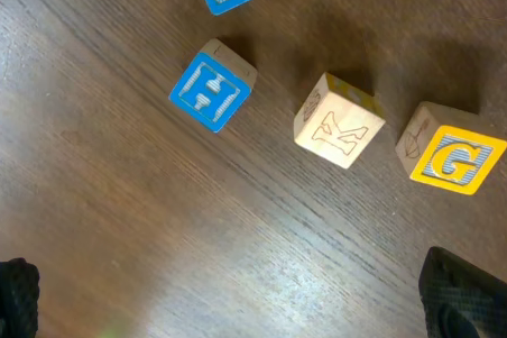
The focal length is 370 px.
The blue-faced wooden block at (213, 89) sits 16.9 centimeters from the camera.
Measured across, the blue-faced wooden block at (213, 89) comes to 3.0 centimeters.
